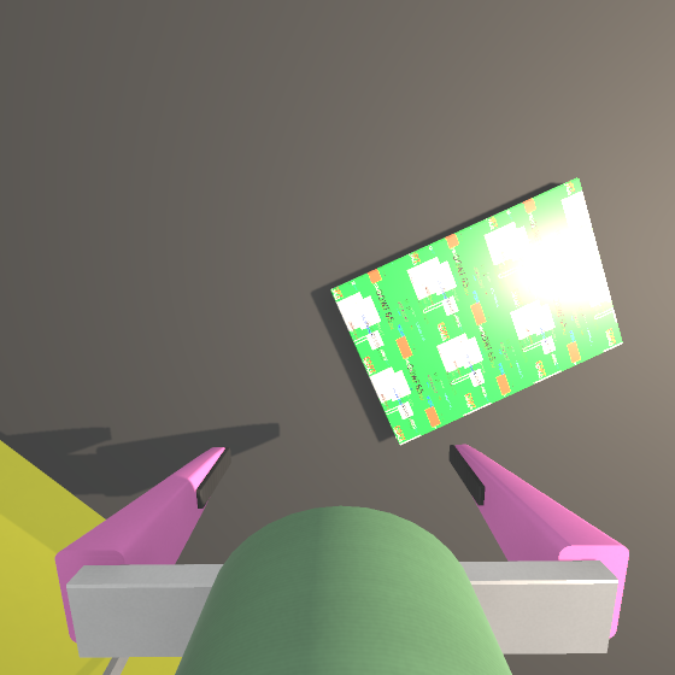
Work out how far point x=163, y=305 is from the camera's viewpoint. About 0.200 m from the camera.
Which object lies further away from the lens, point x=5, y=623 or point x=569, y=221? Point x=5, y=623, by depth.
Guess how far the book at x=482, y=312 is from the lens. The book at x=482, y=312 sits about 0.206 m away.
